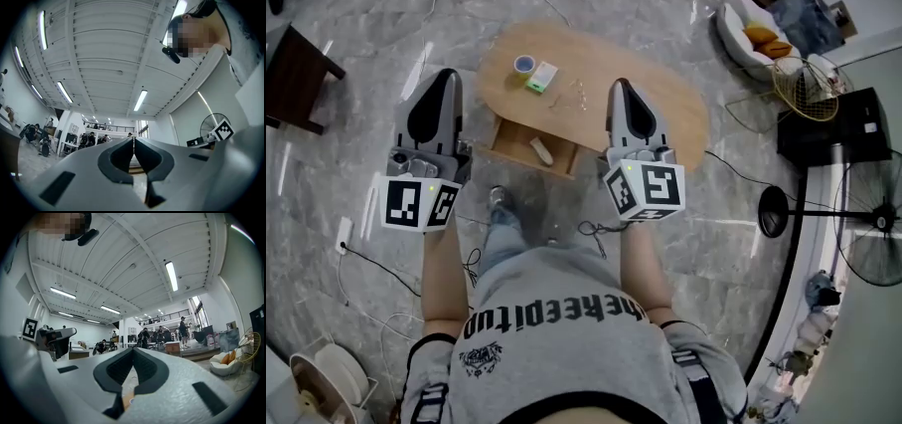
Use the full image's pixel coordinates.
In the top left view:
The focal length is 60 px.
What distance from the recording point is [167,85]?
6.616 ft

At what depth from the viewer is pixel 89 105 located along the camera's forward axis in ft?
8.594

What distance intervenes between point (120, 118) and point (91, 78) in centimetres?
252.1

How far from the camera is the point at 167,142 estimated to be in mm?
2619

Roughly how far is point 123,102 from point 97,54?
206.7 centimetres

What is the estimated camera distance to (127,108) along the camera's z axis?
3.047m

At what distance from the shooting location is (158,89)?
2.190 meters

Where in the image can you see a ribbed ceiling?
(103, 49)

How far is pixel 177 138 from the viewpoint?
2.288 meters

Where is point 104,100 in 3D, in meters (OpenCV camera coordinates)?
(-1.289, -0.237, 2.669)

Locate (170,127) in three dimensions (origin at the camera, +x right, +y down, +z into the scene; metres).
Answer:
(1.823, 1.061, 2.677)

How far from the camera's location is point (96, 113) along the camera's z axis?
3255mm

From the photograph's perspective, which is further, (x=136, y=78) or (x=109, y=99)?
(x=109, y=99)

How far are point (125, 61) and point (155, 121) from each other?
12.278 feet

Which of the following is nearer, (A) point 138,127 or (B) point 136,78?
(B) point 136,78

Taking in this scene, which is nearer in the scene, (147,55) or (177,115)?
(147,55)

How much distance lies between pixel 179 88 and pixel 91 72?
3218mm

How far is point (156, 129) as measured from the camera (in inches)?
146.45
